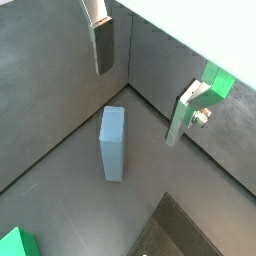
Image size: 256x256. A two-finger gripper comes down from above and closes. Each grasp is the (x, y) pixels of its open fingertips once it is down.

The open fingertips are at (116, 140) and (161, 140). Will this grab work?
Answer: No

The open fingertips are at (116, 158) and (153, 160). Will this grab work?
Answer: No

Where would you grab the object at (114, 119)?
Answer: [[97, 136], [130, 140]]

